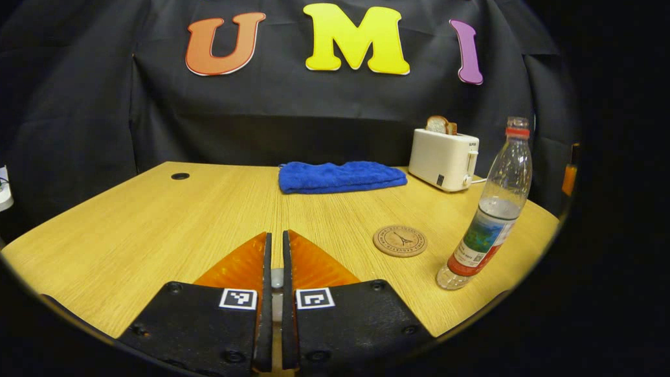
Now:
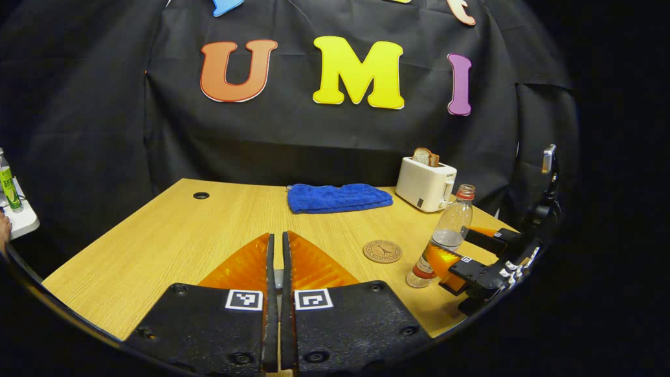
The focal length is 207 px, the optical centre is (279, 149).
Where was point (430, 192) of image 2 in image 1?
[451, 166]
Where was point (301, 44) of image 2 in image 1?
[290, 14]
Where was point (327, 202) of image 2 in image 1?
[326, 180]
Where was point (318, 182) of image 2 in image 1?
[316, 160]
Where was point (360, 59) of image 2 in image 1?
[356, 24]
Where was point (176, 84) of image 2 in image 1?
[162, 63]
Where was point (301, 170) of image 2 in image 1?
[296, 145]
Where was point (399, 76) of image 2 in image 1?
[400, 40]
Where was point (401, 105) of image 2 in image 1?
[406, 70]
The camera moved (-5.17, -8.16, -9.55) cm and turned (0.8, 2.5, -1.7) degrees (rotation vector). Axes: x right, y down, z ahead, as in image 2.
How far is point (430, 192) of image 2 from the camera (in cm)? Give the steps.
In image 1: (451, 166)
Lens distortion: too large to triangulate
Estimated depth ~ 47.5 cm
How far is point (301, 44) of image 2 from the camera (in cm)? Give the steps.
In image 1: (290, 14)
Lens distortion: too large to triangulate
Estimated depth ~ 67.6 cm
